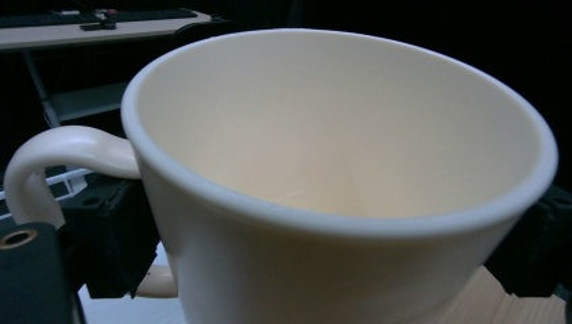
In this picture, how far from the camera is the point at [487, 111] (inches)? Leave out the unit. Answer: 3.3
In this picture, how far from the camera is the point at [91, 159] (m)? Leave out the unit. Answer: 0.074
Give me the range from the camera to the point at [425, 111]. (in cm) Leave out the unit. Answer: 10.3
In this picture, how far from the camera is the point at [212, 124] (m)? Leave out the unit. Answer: 0.110
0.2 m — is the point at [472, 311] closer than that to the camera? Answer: no
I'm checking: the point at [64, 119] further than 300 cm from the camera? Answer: no
